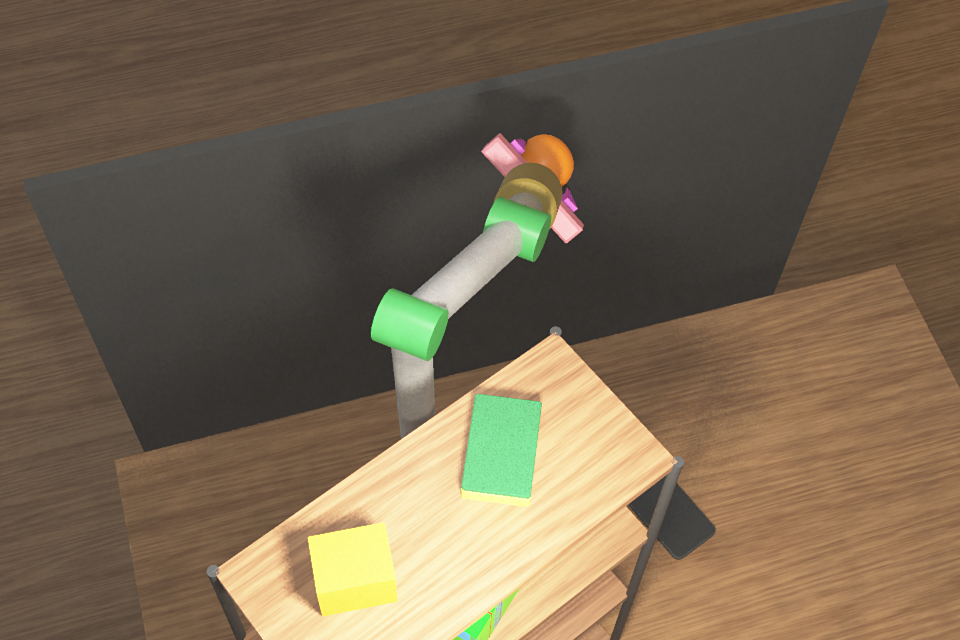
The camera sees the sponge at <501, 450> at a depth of 1.27 m.
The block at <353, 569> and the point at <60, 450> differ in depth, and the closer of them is the block at <353, 569>.
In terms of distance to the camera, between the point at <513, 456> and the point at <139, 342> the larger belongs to the point at <139, 342>.
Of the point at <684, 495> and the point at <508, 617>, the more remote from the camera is the point at <684, 495>.
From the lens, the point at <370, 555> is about 1.18 m away.
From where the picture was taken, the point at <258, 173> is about 1.87 m away.
